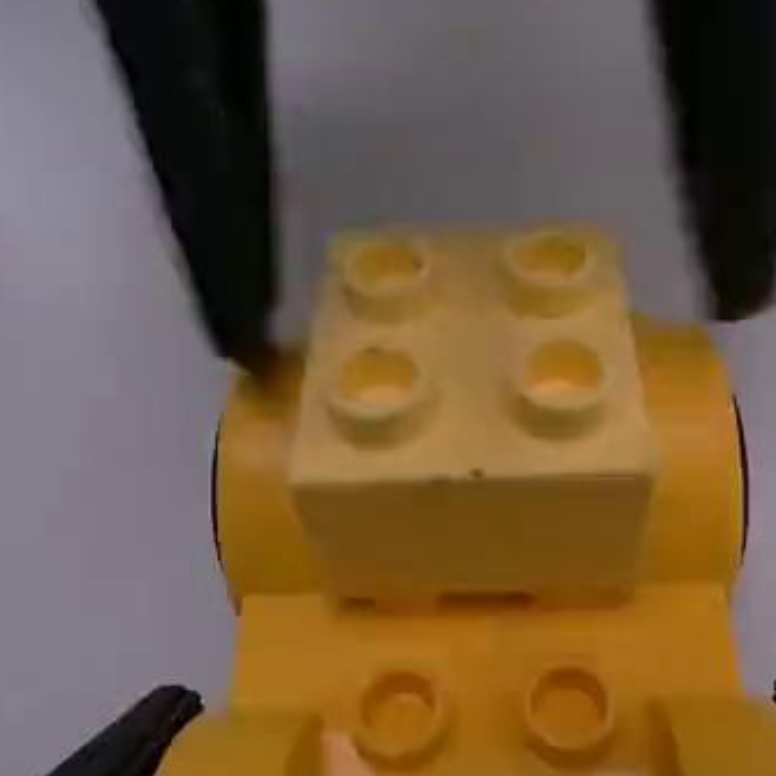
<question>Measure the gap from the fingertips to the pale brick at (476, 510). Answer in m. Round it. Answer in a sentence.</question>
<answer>From the end effector fingertips to the pale brick at (476, 510) it is 0.03 metres.</answer>
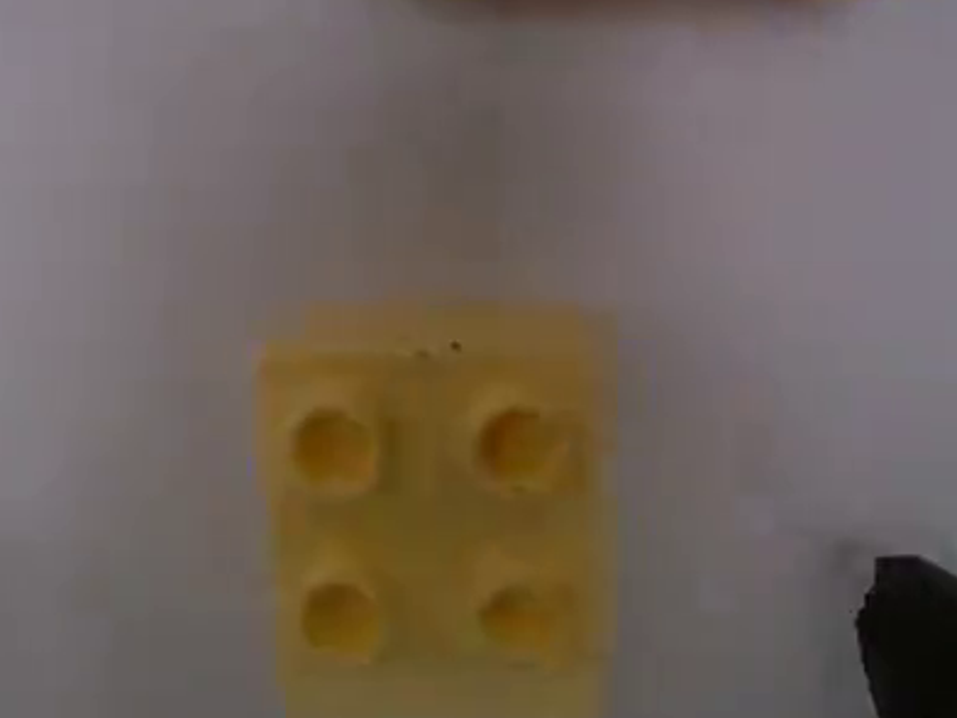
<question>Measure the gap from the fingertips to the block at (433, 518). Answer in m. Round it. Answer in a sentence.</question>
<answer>From the end effector fingertips to the block at (433, 518) it is 0.01 metres.</answer>
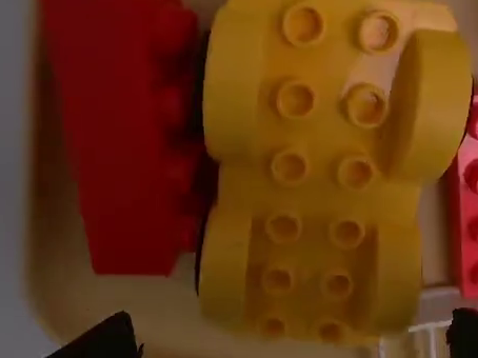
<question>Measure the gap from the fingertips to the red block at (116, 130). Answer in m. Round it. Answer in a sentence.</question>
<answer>From the end effector fingertips to the red block at (116, 130) it is 0.06 metres.</answer>
